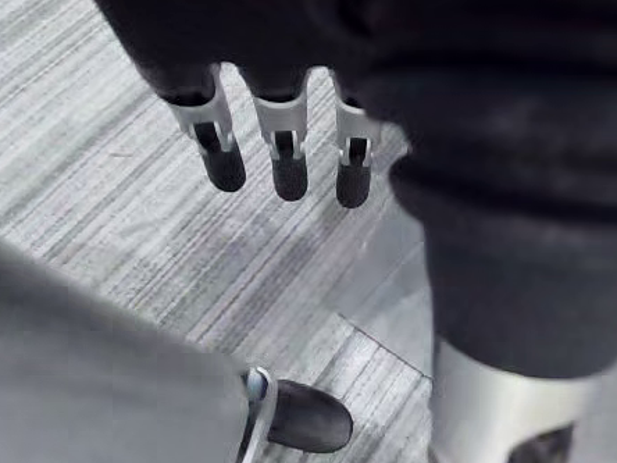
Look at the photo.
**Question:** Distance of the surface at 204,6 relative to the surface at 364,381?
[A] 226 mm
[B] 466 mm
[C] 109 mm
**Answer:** [B] 466 mm

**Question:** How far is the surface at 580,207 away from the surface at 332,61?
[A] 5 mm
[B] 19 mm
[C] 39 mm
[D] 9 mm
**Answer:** [C] 39 mm

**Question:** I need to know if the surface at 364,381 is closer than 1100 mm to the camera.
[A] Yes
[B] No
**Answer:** [A] Yes

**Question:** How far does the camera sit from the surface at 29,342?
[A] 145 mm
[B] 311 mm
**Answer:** [A] 145 mm

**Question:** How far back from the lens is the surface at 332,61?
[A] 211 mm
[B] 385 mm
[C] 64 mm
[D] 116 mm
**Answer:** [C] 64 mm

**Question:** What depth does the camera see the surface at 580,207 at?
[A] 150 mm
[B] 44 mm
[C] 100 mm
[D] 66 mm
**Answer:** [B] 44 mm

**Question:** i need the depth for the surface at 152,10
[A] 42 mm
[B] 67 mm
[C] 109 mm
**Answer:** [B] 67 mm

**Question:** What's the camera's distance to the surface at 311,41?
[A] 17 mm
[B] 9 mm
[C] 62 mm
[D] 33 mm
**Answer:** [C] 62 mm

